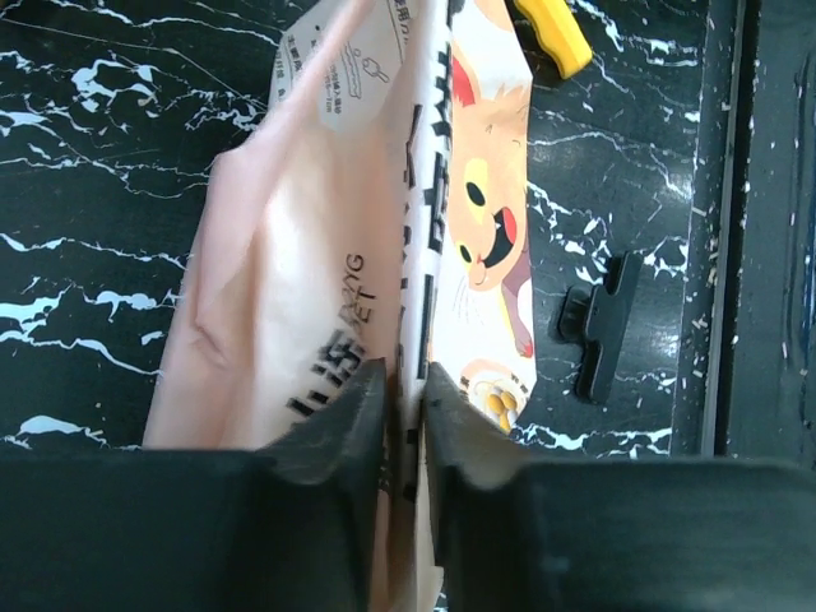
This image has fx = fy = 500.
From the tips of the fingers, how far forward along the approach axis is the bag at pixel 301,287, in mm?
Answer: 17 millimeters
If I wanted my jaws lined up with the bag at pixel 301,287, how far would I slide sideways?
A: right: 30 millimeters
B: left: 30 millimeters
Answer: B
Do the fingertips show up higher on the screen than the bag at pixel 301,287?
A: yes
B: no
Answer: B
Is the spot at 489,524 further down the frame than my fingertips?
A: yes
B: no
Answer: A
